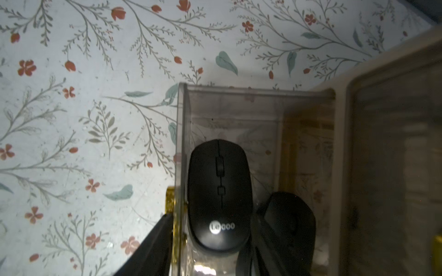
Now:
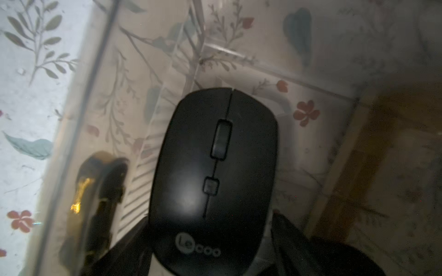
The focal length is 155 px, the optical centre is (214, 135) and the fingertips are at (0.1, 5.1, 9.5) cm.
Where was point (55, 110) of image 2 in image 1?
[127, 165]
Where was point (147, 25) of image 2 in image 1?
[155, 98]
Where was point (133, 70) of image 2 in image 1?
[158, 122]
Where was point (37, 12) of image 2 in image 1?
[101, 121]
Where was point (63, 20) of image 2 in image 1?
[115, 118]
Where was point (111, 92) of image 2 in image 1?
[149, 139]
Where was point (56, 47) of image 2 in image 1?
[116, 132]
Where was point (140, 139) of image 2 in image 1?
[175, 155]
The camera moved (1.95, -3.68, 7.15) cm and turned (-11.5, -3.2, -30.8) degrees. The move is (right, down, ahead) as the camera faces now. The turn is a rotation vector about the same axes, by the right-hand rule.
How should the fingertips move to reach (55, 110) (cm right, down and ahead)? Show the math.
Match in image 1: (127, 165)
Lens distortion: small
With the camera's turn undone = (127, 165) rotated by (11.5, 3.2, 30.8) degrees = (142, 89)
Parallax in x = 142 - 55 = 87 px
Pixels from centre = 142 - 214 = -72 px
Depth = (focal length × move right - pixels from centre × move ahead) / parallax = (155 × 1.95 - (-72) × 7.15) / 87 = (302.25 - (-514.8)) / 87 = 817.05 / 87 = 9.4 cm
Right of the camera = (x - centre x) × depth / focal length = (55 - 214) × 9.4 / 155 = -9.6 cm
Down from the camera = (y - centre y) × depth / focal length = (110 - 135) × 9.4 / 155 = -1.5 cm
Offset = (right, down, depth) - fingertips = (-9.6, -1.5, 9.4) - (0.1, 5.1, 9.5) = (-9.7, -6.6, -0.1) cm
If I closed now, would that point be between the fingertips? no
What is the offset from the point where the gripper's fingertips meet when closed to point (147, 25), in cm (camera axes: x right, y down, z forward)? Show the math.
Match in image 1: (155, 98)
Lens distortion: small
With the camera's turn undone = (155, 98) rotated by (11.5, 3.2, 30.8) degrees = (197, 40)
Parallax in x = 197 - 147 = 50 px
Pixels from centre = 197 - 214 = -17 px
Depth = (focal length × move right - pixels from centre × move ahead) / parallax = (155 × 1.95 - (-17) × 7.15) / 50 = (302.25 - (-121.55)) / 50 = 423.8 / 50 = 8.5 cm
Right of the camera ≈ -3.7 cm
Down from the camera ≈ -5.6 cm
Offset = (right, down, depth) - fingertips = (-3.7, -5.6, 8.5) - (0.1, 5.1, 9.5) = (-3.8, -10.7, -1.0) cm
If I closed now, would that point be between the fingertips? no
